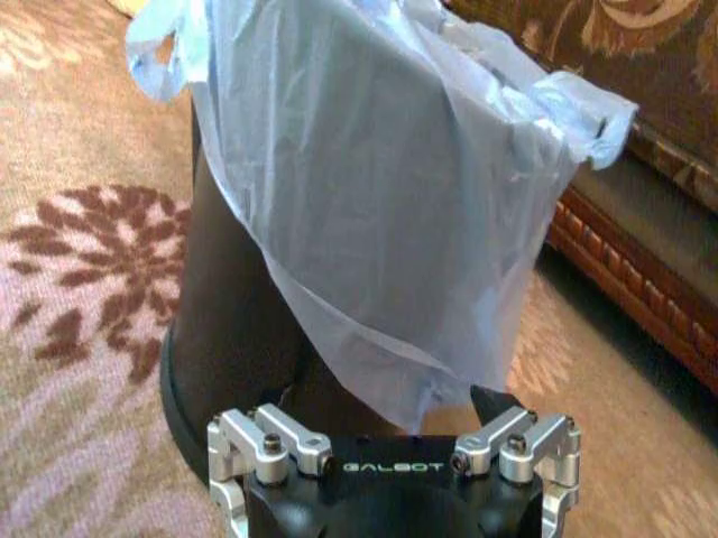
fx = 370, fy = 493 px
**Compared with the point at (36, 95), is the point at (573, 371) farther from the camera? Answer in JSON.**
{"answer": true}

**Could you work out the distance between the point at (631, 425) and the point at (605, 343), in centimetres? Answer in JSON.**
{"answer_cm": 17.5}

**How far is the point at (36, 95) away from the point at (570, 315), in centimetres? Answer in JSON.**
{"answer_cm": 91.1}

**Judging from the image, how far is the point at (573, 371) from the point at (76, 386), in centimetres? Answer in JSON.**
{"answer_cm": 67.0}

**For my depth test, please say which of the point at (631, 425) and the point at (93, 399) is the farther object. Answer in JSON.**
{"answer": "point at (631, 425)"}

